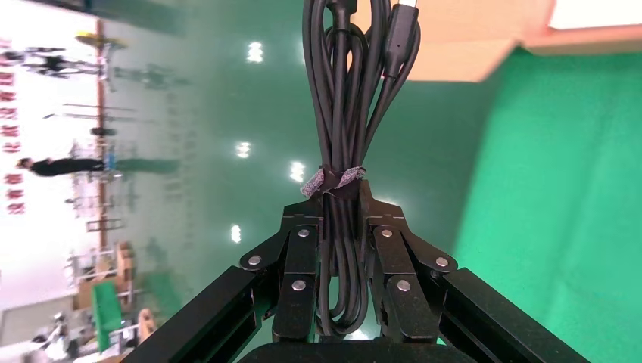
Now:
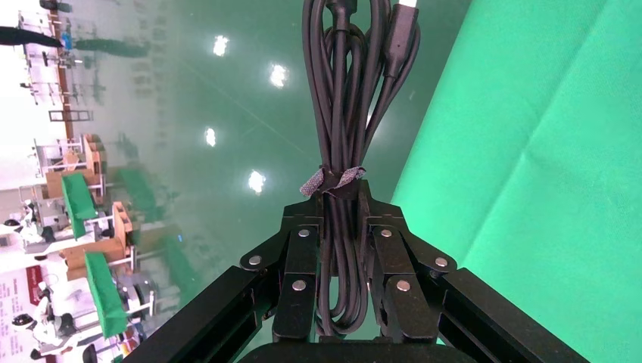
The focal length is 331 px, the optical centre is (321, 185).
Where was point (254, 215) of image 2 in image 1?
hidden
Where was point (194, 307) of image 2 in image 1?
on the gripper
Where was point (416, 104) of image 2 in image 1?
[443, 229]
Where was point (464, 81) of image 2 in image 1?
[484, 209]
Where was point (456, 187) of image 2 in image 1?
hidden
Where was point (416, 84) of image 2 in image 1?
[440, 211]
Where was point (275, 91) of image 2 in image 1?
hidden
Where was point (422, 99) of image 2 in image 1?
[447, 224]
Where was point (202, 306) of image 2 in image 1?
on the gripper
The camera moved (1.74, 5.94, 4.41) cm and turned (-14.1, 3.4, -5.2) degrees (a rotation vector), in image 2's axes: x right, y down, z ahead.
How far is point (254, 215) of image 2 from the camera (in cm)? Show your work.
Match in image 1: hidden, so can't triangulate
Depth by eye ≈ 72.1 cm
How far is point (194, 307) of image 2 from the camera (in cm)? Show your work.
Match in image 1: it moves with the camera, so can't triangulate
Depth by eye ≈ 8.7 cm
